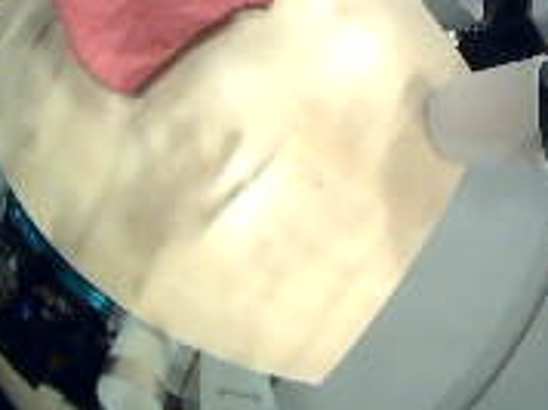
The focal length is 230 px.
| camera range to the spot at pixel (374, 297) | 410 millimetres |
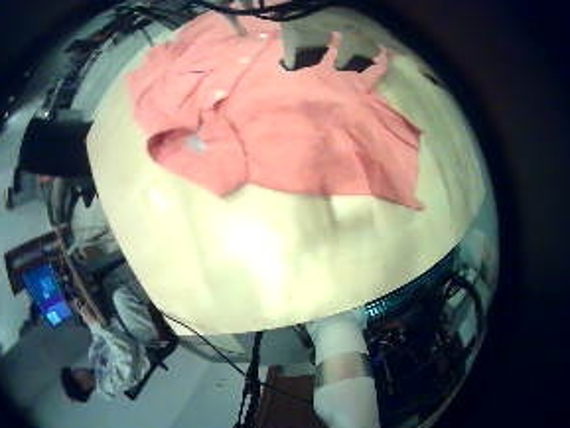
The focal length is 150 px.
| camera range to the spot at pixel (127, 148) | 194 millimetres |
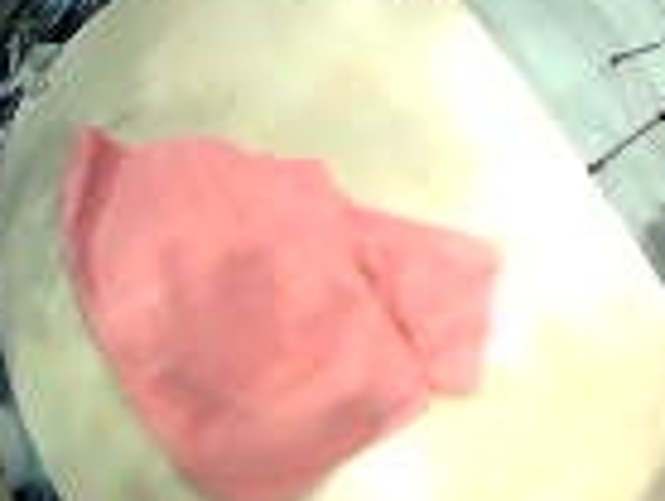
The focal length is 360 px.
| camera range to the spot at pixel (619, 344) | 301 millimetres |
